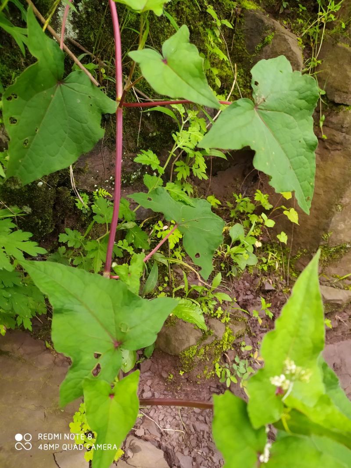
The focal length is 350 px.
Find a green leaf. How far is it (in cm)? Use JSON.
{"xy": [47, 102], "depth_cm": 23.8}
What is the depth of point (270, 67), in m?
0.258
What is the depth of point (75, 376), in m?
0.210
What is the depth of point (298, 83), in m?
0.256
